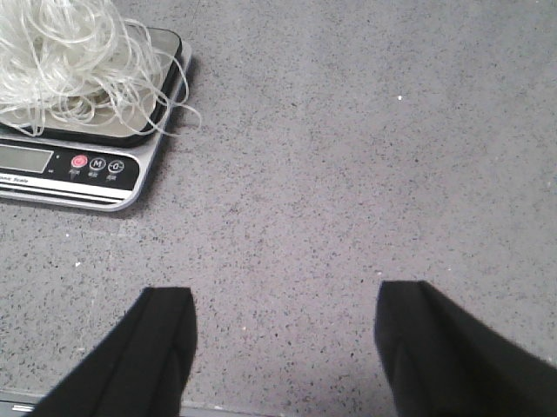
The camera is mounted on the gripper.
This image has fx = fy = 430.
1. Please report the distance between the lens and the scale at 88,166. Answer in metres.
0.336 metres from the camera.
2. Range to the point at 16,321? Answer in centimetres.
It's 28.8 centimetres away.
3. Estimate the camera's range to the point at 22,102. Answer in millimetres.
The point at 22,102 sits about 334 millimetres away.
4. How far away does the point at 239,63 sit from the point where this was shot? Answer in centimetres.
Roughly 44.7 centimetres from the viewpoint.
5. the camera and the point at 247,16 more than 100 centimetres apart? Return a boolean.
false
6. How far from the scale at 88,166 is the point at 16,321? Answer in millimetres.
About 120 millimetres apart.
